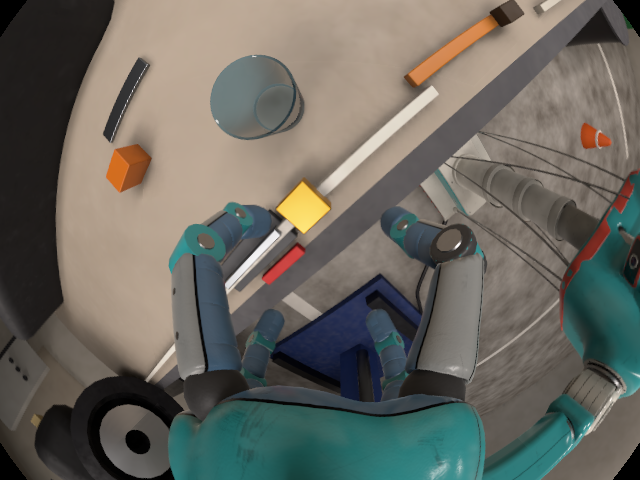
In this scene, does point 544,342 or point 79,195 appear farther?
point 544,342

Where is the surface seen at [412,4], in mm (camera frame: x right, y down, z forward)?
(112, -284, 152)

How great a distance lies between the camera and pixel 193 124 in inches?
9.21

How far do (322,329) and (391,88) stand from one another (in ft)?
5.520

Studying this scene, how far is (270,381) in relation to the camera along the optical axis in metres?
2.233

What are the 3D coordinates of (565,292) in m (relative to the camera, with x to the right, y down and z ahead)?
(0.459, 0.098, 0.239)

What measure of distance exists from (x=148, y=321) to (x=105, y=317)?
0.822 ft

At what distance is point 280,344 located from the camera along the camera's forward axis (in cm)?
179.0

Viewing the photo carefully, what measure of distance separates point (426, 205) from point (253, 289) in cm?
119.2

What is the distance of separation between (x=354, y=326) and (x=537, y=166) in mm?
1847

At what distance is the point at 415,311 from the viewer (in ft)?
5.089

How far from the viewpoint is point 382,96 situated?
0.710 ft

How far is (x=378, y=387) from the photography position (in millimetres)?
1457

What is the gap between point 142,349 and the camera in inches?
19.78

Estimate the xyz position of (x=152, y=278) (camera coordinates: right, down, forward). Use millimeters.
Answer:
(-324, 75, 355)

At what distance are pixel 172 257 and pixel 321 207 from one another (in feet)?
0.634

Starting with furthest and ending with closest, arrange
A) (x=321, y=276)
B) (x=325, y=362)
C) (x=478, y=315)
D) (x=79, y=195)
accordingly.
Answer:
(x=325, y=362), (x=321, y=276), (x=79, y=195), (x=478, y=315)

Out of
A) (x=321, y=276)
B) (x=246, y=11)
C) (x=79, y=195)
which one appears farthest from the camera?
(x=321, y=276)

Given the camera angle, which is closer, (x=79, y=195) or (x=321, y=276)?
(x=79, y=195)

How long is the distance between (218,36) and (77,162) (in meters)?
0.371

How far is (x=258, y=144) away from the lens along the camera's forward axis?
24.8 centimetres

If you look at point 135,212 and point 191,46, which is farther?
point 135,212

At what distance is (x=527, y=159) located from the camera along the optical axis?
1030mm
